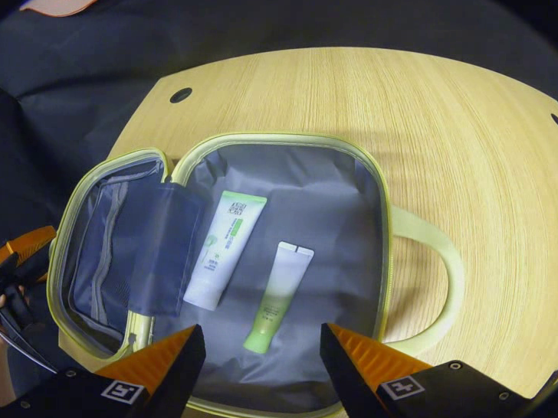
Input: 8.4 cm wide hole, the white tube pass or not
(a) Yes
(b) No
Output: a
